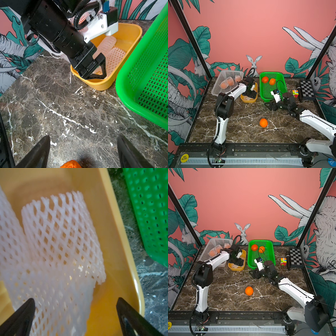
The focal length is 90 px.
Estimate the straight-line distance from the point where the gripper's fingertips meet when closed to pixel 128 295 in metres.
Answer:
0.054

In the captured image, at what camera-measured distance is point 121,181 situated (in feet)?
0.438

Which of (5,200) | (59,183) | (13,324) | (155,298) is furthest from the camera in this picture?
(155,298)

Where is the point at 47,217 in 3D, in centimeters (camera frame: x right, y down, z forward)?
(-3.2, -2.8, 7.9)

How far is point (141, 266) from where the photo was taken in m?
0.163

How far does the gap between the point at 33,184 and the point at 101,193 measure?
3.69 inches

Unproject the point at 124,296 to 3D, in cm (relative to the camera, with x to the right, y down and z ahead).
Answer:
(4.2, 4.4, 10.5)

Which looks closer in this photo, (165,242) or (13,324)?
(13,324)

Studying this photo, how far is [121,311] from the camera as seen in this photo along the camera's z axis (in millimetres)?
93

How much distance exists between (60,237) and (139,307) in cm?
9.2

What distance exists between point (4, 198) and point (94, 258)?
0.106 metres

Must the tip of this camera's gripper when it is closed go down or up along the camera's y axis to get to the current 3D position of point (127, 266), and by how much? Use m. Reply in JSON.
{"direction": "up", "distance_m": 0.037}

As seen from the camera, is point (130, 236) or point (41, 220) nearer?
point (41, 220)

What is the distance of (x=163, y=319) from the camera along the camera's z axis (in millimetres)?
190

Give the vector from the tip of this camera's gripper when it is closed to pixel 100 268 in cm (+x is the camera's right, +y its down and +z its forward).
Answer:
(2.6, -3.2, 0.4)

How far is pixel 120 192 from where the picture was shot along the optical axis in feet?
0.447

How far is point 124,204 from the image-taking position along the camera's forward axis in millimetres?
140

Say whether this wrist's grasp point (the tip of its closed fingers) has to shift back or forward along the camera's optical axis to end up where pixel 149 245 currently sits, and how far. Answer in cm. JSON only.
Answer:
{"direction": "forward", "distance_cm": 3.8}

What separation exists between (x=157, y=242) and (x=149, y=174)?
66 millimetres

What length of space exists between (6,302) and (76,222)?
14.1 centimetres

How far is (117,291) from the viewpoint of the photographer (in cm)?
11.4

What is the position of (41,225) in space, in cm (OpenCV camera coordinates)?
(-3.8, -2.3, 8.0)

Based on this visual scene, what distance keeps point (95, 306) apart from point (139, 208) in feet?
0.438

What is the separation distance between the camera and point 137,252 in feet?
0.518

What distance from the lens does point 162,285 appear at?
6.98 inches

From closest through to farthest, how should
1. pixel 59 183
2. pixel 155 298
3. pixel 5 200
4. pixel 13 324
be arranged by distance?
1. pixel 13 324
2. pixel 5 200
3. pixel 59 183
4. pixel 155 298

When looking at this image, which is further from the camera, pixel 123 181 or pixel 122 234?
pixel 123 181
